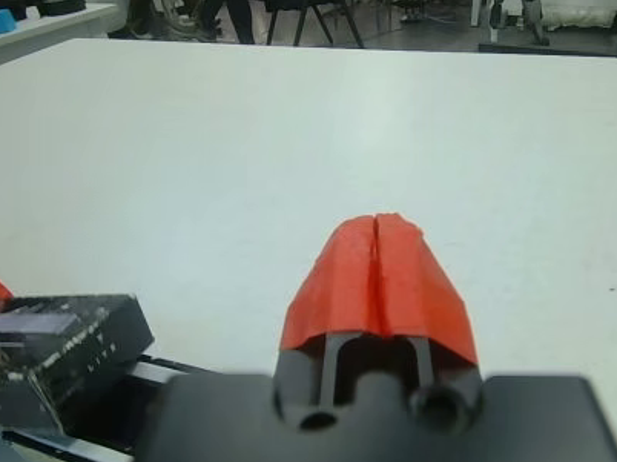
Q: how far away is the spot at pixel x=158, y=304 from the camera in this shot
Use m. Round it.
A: 0.27 meters
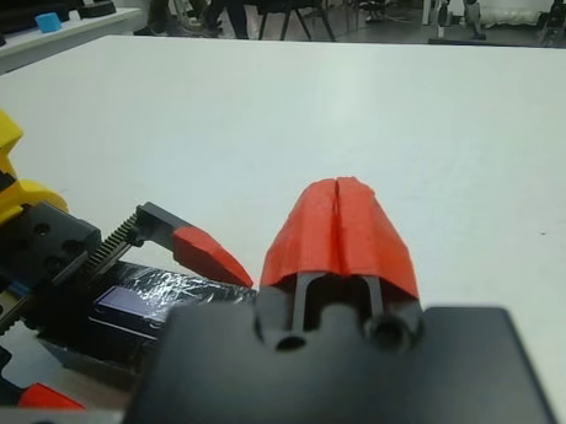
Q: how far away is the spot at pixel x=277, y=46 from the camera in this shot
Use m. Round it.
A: 0.68 meters
